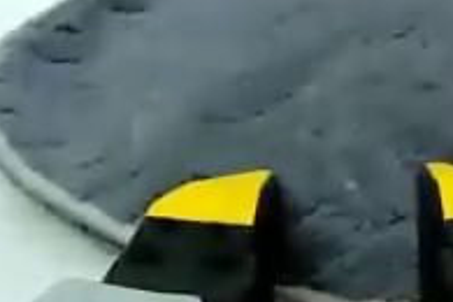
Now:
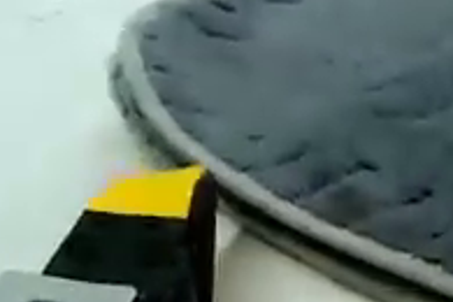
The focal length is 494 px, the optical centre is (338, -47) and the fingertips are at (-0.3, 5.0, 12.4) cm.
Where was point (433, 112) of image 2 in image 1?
[269, 110]
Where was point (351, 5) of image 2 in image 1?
[203, 2]
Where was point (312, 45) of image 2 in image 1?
[170, 58]
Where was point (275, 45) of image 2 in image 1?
[124, 60]
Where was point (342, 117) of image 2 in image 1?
[176, 129]
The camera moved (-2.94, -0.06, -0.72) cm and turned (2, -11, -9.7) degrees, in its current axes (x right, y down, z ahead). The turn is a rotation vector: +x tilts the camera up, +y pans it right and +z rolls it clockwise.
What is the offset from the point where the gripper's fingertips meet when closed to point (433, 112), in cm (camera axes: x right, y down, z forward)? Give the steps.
Match in image 1: (269, 110)
Lens distortion: too large to triangulate
Estimated depth ≈ 14.8 cm
Right of the camera ≈ 3.0 cm
Down from the camera ≈ 5.0 cm
From the fingertips = (right, down, depth) − fingertips = (3.0, 5.0, 14.8) − (-0.3, 5.0, 12.4) = (3.3, 0.0, 2.4) cm
Would the fingertips close on that exact spot? no
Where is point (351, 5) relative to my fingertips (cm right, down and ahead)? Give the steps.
Match in image 1: (203, 2)
Lens distortion: too large to triangulate
Estimated depth ≈ 21.8 cm
Right of the camera = (x − centre x) × depth ÷ focal length = (351 − 338) × 21.8 ÷ 494 = 0.6 cm
Down from the camera = (y − centre y) × depth ÷ focal length = (5 − (-47)) × 21.8 ÷ 494 = 2.3 cm
From the fingertips = (right, down, depth) − fingertips = (0.6, 2.3, 21.8) − (-0.3, 5.0, 12.4) = (0.9, -2.7, 9.4) cm
Would the fingertips close on that exact spot? no
